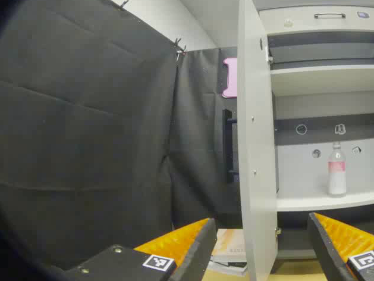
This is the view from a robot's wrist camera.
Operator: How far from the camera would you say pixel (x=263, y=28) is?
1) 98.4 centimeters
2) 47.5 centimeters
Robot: 2
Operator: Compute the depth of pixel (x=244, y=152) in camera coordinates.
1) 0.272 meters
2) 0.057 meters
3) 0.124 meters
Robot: 1
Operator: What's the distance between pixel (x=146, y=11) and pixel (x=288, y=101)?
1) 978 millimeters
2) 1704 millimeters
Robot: 2
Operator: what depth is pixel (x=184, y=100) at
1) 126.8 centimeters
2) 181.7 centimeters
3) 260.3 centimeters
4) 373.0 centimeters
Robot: 1
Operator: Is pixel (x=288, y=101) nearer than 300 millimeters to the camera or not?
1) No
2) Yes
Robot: 1
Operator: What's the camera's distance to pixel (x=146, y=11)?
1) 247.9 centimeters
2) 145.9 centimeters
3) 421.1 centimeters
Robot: 2
